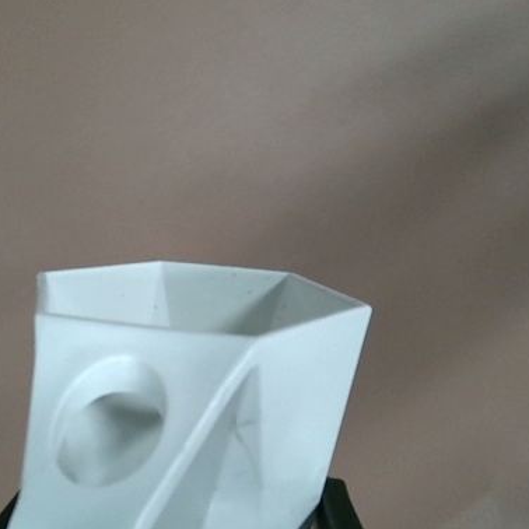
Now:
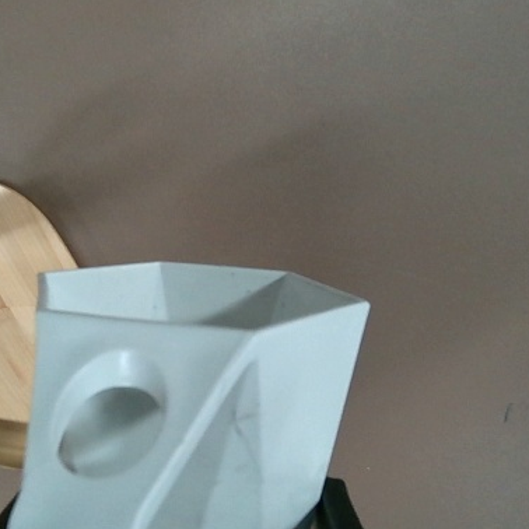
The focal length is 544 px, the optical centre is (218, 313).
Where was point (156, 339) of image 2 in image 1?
moved
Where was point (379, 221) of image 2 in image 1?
hidden
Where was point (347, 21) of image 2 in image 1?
[78, 174]
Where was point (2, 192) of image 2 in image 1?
out of view
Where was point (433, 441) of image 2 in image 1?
hidden
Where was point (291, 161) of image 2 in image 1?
hidden
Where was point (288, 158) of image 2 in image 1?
hidden
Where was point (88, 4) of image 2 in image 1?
out of view
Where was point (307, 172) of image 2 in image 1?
hidden
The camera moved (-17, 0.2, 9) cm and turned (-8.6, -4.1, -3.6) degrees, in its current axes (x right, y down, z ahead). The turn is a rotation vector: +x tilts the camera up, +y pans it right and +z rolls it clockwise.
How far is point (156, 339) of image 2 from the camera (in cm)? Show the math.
In image 1: it moved, so can't triangulate
Estimated depth ≈ 12.2 cm
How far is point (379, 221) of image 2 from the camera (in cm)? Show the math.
In image 1: hidden, so can't triangulate
Estimated depth ≈ 42.2 cm
